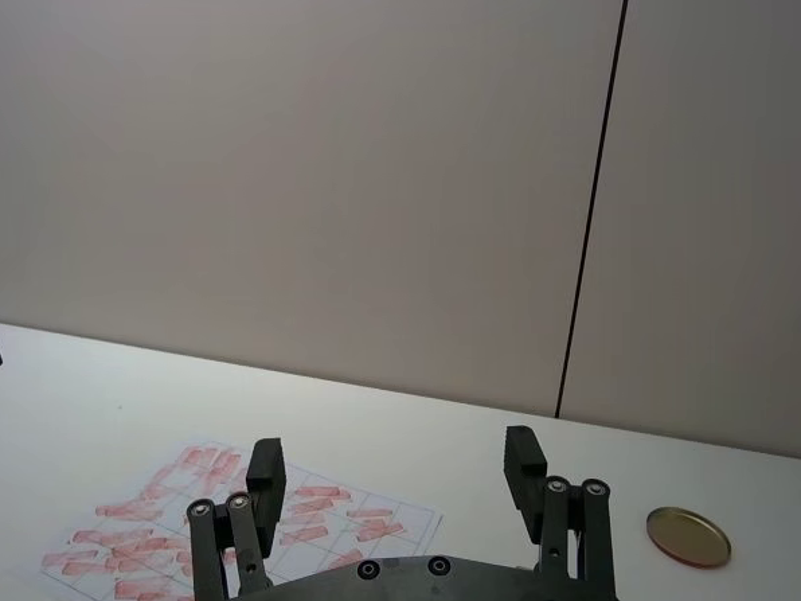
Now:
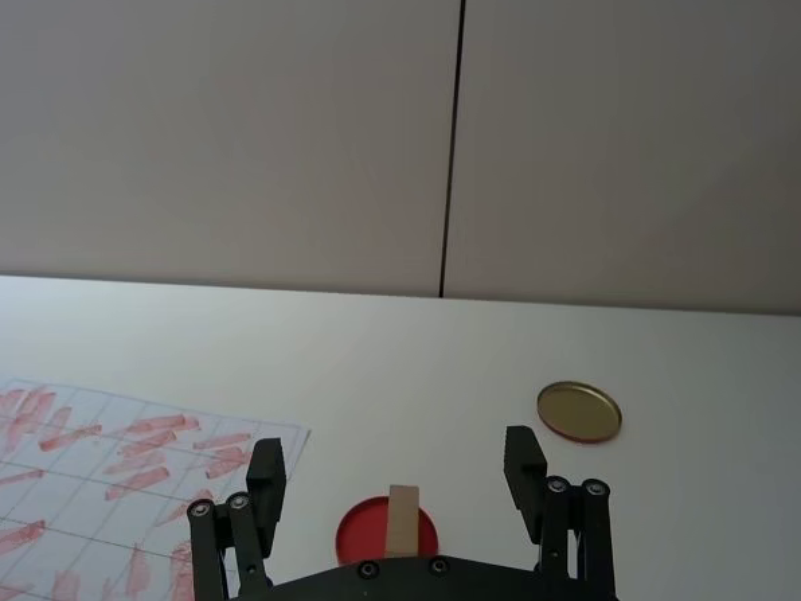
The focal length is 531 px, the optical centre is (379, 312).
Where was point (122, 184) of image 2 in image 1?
[306, 298]
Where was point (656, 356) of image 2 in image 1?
[769, 498]
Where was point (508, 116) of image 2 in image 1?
[627, 272]
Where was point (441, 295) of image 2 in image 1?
[557, 415]
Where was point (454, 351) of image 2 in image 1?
[569, 466]
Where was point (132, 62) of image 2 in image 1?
[334, 213]
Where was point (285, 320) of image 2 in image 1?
[421, 421]
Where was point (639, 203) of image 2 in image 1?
[748, 353]
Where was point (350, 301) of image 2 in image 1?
[476, 412]
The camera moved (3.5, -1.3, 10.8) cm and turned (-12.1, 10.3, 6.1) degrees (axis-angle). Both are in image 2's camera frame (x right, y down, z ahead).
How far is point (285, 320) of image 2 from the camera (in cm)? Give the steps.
Same point in image 1: (421, 421)
Lens distortion: small
With the camera's turn undone = (421, 421) rotated by (12.1, -10.3, -6.1) degrees = (330, 307)
Disparity in x = 330 - 285 = 45 px
Pixels from centre = 330 - 379 = -49 px
Depth = (focal length × move right - pixels from centre × move ahead) / disparity = (531 × 3.5 - (-49) × 10.8) / 45 = (1858.5 - (-529.2)) / 45 = 2387.7 / 45 = 53.1 cm
